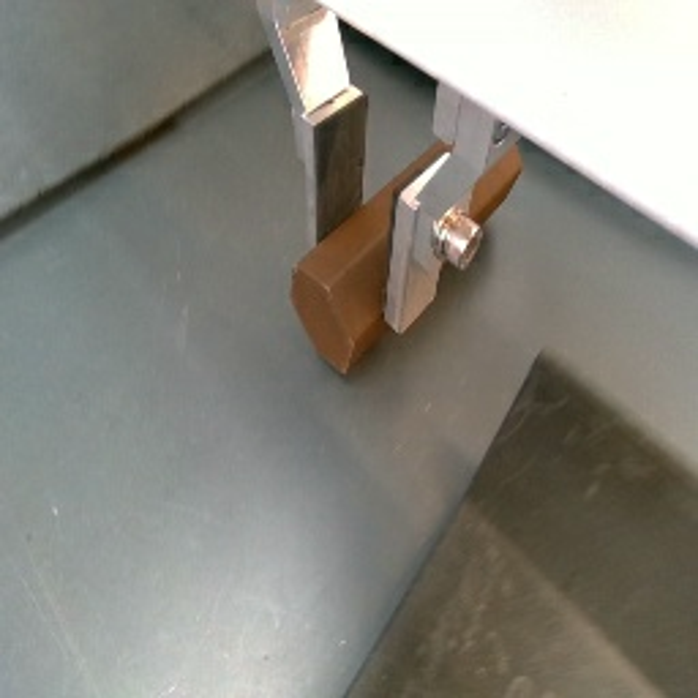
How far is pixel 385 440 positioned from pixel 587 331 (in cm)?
9.0

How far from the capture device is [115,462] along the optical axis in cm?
14.5

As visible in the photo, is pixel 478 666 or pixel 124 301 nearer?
pixel 478 666

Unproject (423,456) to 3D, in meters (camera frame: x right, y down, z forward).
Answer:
(0.028, 0.027, 0.144)

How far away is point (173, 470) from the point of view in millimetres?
143

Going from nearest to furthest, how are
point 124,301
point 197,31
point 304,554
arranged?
point 304,554 → point 124,301 → point 197,31

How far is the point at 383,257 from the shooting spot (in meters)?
0.145

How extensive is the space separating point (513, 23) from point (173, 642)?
136mm

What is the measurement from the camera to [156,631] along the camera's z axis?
12.1 centimetres

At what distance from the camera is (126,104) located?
21.4cm

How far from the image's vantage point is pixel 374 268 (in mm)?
144

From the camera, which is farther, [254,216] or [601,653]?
[254,216]

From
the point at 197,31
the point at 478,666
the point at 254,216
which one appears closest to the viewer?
the point at 478,666

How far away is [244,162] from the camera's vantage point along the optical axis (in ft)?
0.715

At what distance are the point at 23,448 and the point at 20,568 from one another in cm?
3.3

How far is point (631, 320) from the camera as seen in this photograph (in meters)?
0.170

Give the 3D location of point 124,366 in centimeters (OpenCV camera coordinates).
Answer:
(-8.3, 0.4, 16.2)

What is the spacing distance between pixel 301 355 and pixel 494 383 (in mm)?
73

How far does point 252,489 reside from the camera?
0.459 feet

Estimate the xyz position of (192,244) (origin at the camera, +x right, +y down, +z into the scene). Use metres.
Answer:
(-0.067, -0.036, 0.192)

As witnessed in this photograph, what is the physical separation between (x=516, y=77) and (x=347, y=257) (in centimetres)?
7.8

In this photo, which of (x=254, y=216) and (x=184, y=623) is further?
(x=254, y=216)

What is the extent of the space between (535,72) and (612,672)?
112mm
